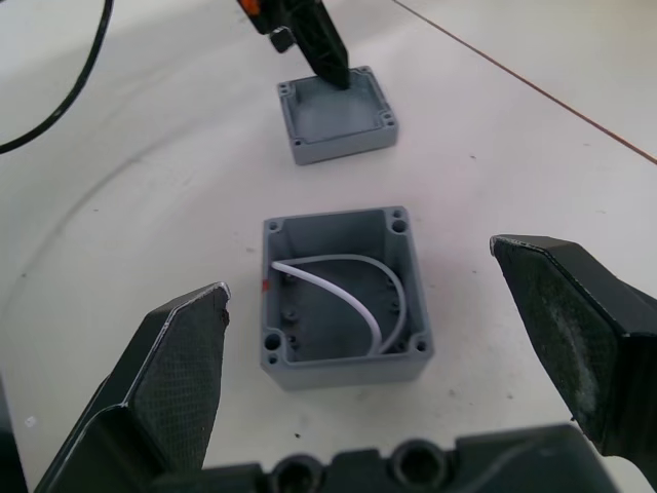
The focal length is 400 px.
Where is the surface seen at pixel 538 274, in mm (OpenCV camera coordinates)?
(43, 6, 82)

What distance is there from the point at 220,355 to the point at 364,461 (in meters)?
0.05

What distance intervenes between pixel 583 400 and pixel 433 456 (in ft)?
0.12

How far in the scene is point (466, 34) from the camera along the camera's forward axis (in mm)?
335

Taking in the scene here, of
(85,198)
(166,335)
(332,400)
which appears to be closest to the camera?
(166,335)

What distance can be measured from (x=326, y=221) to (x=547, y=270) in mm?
117

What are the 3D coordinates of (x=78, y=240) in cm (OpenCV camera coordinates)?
(-14.2, -0.2, 22.5)

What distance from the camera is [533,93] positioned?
295mm

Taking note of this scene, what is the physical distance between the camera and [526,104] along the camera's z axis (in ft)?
0.95

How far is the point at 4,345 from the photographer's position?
0.19m

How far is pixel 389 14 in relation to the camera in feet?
1.13

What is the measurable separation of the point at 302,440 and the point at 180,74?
26.4cm

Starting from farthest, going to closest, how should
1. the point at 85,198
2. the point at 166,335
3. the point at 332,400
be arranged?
the point at 85,198
the point at 332,400
the point at 166,335

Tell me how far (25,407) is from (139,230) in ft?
0.33

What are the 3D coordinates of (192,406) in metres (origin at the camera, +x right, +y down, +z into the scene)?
(-0.027, 0.032, 0.078)

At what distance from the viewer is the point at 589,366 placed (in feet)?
0.22

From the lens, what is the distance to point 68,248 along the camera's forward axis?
0.731 feet

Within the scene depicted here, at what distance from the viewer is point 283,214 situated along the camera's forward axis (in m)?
0.24

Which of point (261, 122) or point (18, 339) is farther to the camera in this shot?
point (261, 122)

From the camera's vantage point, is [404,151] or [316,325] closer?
[316,325]

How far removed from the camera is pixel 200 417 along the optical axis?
3.18 inches
